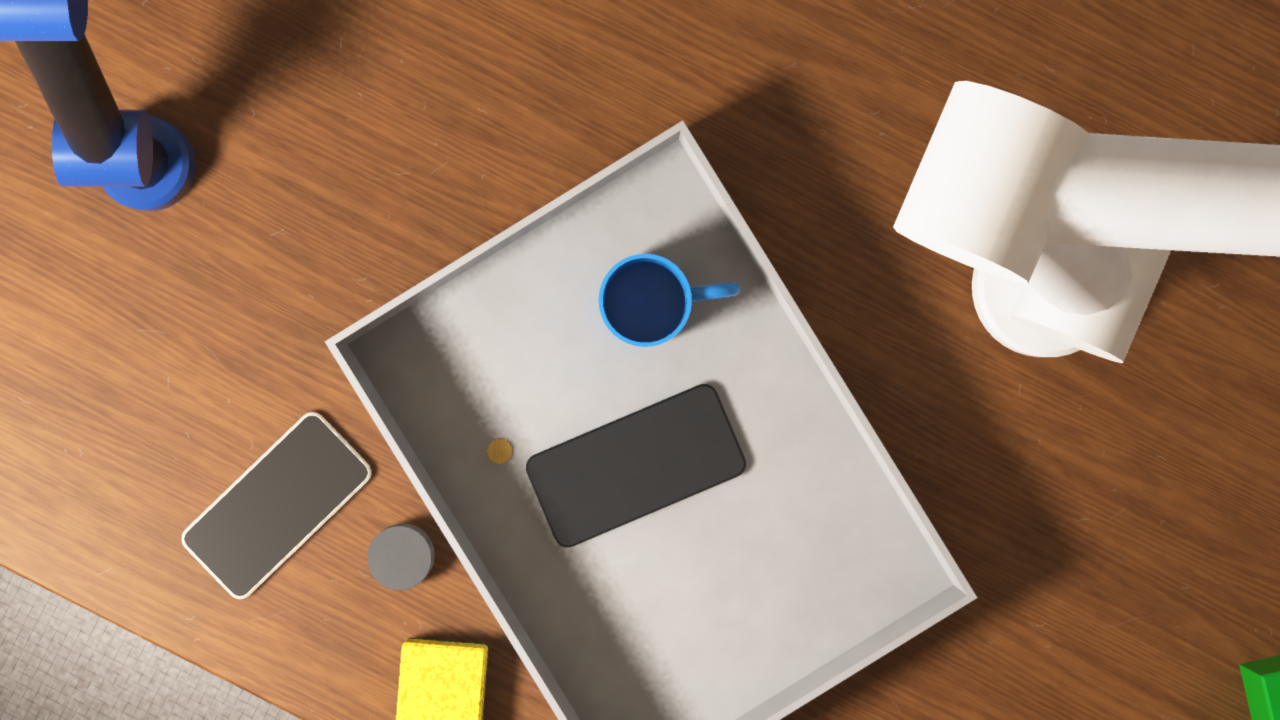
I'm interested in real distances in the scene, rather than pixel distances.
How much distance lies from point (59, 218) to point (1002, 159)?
2.609ft

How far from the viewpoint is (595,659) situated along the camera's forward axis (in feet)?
5.624

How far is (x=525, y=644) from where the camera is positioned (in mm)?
1669

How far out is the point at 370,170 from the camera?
1.715m

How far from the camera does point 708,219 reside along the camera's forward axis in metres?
1.712

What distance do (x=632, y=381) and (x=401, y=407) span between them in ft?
0.568

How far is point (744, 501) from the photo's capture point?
1713 millimetres

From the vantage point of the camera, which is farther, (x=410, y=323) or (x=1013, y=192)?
(x=410, y=323)

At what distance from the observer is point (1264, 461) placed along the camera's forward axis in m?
1.716

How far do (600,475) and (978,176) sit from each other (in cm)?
55.5

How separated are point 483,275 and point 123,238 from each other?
0.270 meters

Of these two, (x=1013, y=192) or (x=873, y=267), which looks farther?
(x=873, y=267)

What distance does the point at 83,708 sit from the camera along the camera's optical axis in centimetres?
263.0

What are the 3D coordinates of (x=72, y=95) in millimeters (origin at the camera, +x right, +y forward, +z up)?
(-358, 1451, 167)

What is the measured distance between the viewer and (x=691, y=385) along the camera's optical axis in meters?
1.713

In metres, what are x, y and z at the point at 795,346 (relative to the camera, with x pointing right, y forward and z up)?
(0.116, 1.713, 0.010)
